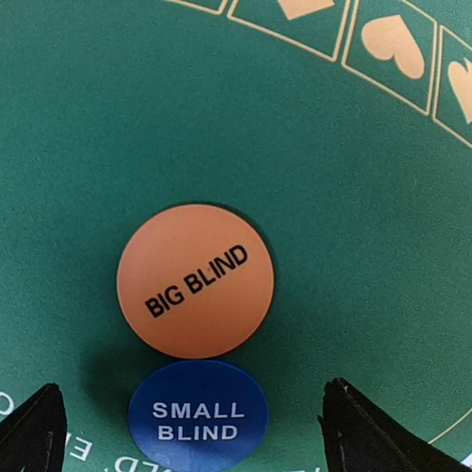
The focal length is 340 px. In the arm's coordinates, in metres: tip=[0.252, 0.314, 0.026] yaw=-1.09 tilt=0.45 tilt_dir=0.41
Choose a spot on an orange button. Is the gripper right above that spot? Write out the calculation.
Orange button: at (196, 272)
Going straight down, the gripper lands at: (194, 391)
Error right in the picture ≈ 0.001 m
Error up in the picture ≈ 0.039 m
Picture right, in the arm's axes = (cos(yaw), sin(yaw)) = (cos(-1.09), sin(-1.09)) = (0.462, -0.887)
Picture up, in the arm's axes = (-sin(yaw), cos(yaw)) = (0.887, 0.462)
Move = error right × picture right + error up × picture up = 0.001 × (0.462, -0.887) + 0.039 × (0.887, 0.462) = (0.035, 0.017) m
New position = tip + move = (0.252, 0.314) + (0.035, 0.017) = (0.287, 0.331) m
Length of the move = √(0.035² + 0.017²) = 0.039 m
Lined up (within 0.02 m)? 0.039 ≥ 0.02, so no
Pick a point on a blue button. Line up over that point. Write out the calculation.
Blue button: at (198, 412)
Going straight down, the gripper lands at: (194, 391)
Error right in the picture ≈ 0.001 m
Error up in the picture ≈ -0.009 m
Picture right, in the arm's axes = (cos(yaw), sin(yaw)) = (cos(-1.09), sin(-1.09)) = (0.462, -0.887)
Picture up, in the arm's axes = (-sin(yaw), cos(yaw)) = (0.887, 0.462)
Move = error right × picture right + error up × picture up = 0.001 × (0.462, -0.887) + (-0.009) × (0.887, 0.462) = (-0.008, -0.005) m
New position = tip + move = (0.252, 0.314) + (-0.008, -0.005) = (0.244, 0.309) m
Length of the move = √((-0.008)² + (-0.005)²) = 0.009 m
Lined up before the move (within 0.02 m)? 0.009 < 0.02, so yes
